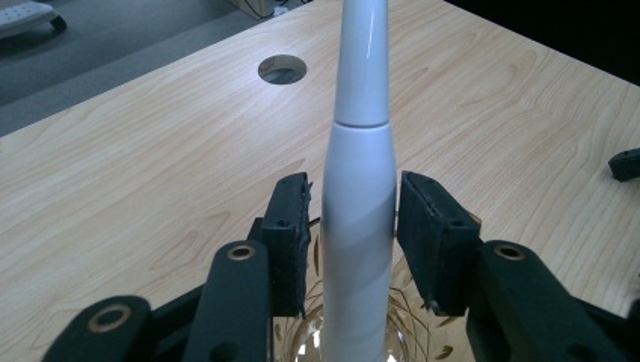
The camera's distance to the white toothbrush at x=361, y=187 comes out to 3.3in.
distance from the surface at x=595, y=134 to the white toothbrush at x=361, y=187 is roughly 12.4in
The surface at x=595, y=134 appears at a camera distance of 11.3in.
When the surface at x=32, y=30 and the surface at x=276, y=263 are compared by distance to the camera, the closer is the surface at x=276, y=263.
